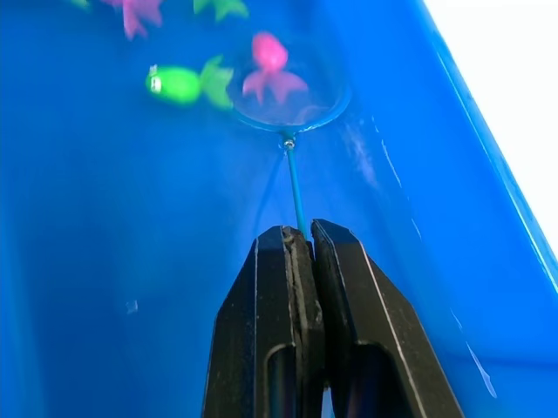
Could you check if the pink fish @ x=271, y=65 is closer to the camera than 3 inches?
no
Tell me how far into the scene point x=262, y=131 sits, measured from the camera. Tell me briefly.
It's 6.6 inches away.
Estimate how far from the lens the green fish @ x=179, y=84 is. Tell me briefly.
About 6.3 inches from the camera.
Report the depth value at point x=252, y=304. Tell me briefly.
Close to 2.4 inches.
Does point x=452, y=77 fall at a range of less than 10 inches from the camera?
yes
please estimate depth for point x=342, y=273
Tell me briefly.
Roughly 2.6 inches from the viewpoint.
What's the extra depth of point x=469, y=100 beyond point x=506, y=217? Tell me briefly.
0.8 inches more distance.
